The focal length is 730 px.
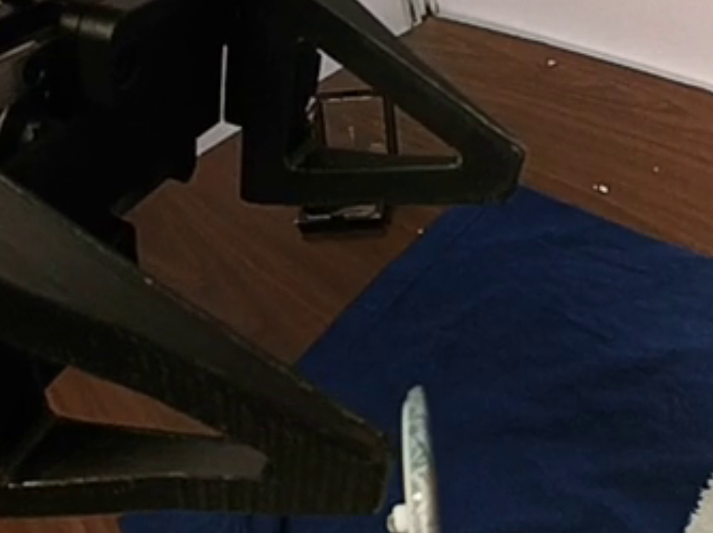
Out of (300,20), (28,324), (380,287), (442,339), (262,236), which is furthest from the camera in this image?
(262,236)

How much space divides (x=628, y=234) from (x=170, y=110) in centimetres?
39.0

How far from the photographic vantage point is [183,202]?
649mm

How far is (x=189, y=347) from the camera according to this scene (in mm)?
86

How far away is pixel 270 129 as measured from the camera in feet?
0.593

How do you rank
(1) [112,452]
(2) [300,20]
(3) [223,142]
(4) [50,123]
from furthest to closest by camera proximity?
1. (3) [223,142]
2. (2) [300,20]
3. (4) [50,123]
4. (1) [112,452]

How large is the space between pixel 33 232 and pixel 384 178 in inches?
4.10

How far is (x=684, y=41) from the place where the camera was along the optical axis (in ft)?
2.011

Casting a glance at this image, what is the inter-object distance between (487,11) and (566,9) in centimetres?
11.9

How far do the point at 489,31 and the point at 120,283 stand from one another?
748 mm

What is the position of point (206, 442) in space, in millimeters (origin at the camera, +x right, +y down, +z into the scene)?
(-22, 26, 104)

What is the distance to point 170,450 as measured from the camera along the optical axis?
4.09 inches

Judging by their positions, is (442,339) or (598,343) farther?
(442,339)

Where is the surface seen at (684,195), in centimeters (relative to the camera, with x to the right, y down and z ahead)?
(24.0, -5.0, 49.4)

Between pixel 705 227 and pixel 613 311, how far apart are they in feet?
0.343

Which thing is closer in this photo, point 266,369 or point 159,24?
point 266,369

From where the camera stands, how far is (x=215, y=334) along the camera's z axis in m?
0.089

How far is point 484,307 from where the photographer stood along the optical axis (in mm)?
463

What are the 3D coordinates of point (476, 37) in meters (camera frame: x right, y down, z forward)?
(0.128, -0.248, 0.754)

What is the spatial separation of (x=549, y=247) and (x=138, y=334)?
434mm

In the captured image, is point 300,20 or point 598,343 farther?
point 598,343

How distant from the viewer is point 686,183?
50.5 cm

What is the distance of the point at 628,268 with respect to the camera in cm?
45.4
